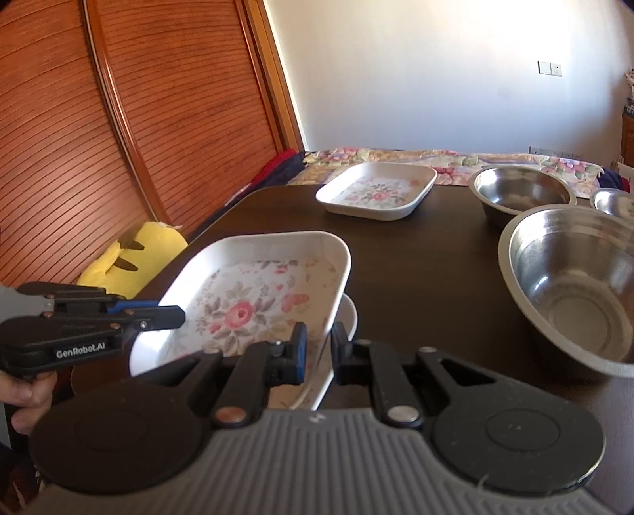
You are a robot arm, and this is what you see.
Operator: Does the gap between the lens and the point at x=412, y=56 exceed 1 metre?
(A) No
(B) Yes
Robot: B
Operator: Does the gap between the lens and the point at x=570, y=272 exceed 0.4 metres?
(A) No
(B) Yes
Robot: A
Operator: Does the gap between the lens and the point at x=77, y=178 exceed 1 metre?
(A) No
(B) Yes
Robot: A
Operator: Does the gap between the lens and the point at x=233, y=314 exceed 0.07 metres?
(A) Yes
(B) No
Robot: A
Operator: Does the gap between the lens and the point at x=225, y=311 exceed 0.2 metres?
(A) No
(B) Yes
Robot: A
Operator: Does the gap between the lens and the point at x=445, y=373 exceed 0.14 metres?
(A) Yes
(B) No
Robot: B
